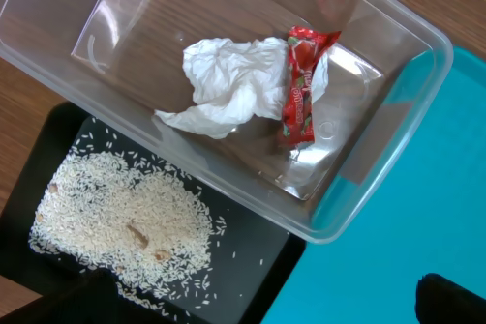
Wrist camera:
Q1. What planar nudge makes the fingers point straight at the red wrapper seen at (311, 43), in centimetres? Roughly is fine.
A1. 4 right, then 5 up

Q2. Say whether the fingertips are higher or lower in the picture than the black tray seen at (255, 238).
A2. lower

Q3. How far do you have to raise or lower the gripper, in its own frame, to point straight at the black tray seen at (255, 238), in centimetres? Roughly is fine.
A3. 14 down

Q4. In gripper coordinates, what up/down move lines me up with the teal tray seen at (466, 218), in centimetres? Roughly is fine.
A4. 12 down

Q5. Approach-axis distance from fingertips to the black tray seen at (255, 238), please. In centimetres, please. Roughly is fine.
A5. 21

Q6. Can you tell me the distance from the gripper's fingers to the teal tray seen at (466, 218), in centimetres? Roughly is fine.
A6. 33

